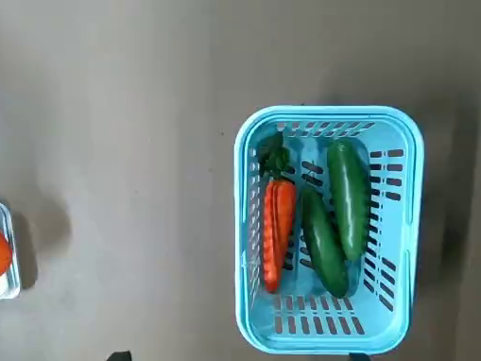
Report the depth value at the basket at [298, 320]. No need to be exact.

About 48cm.

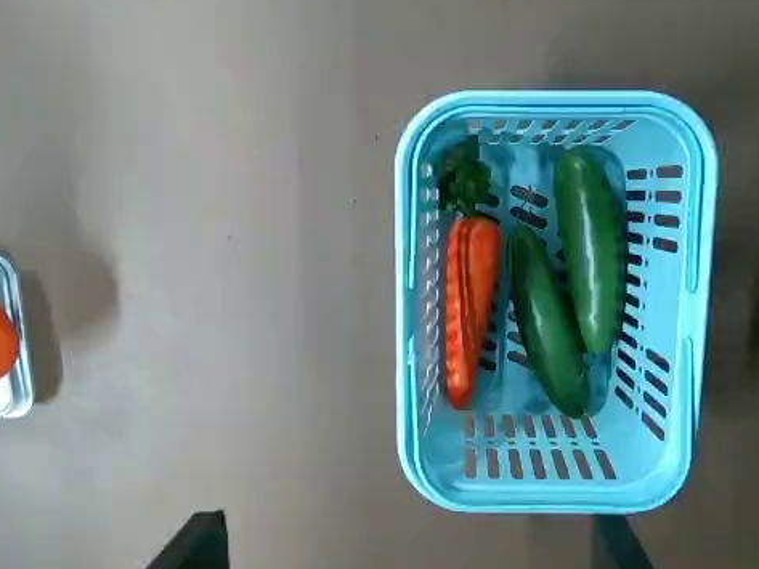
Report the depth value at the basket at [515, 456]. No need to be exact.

About 48cm.

